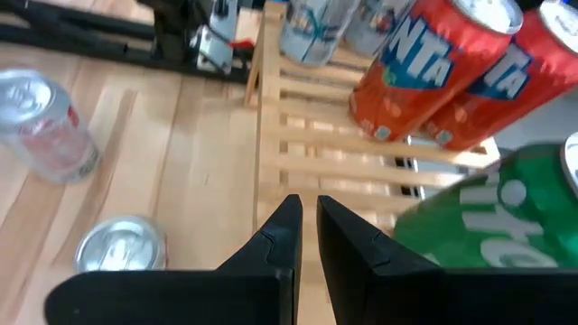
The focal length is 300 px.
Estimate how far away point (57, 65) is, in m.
0.394
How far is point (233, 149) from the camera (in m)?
0.410
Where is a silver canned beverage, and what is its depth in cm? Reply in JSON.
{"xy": [42, 129], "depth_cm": 24.5}
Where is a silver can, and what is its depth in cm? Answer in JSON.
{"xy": [123, 246], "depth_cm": 21.2}
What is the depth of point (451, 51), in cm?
17.3
